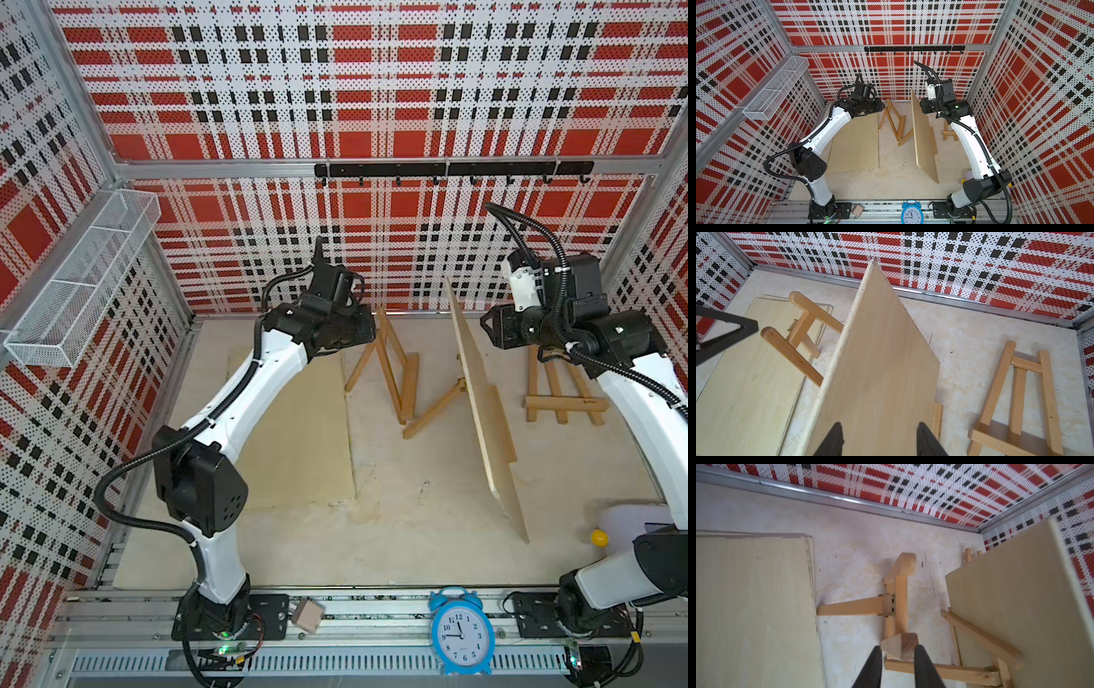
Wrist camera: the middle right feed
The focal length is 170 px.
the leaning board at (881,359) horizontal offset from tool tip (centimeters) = 0.5 right
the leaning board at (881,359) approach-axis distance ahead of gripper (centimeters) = 10.9
